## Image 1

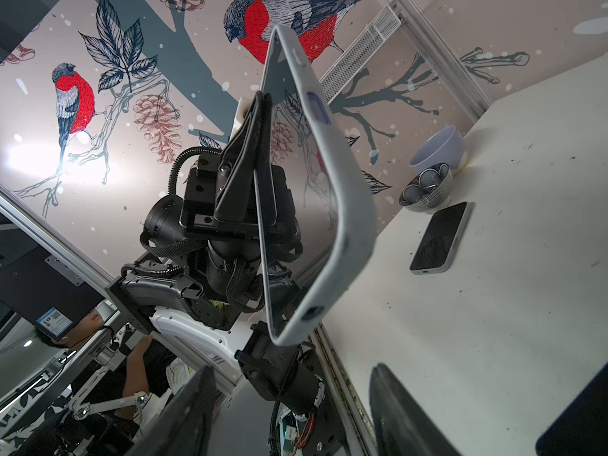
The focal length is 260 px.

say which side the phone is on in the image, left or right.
right
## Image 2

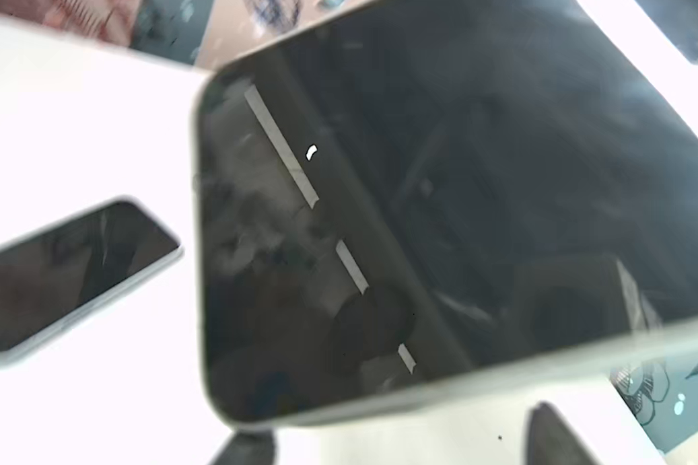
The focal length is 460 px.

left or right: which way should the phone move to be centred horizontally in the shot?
right
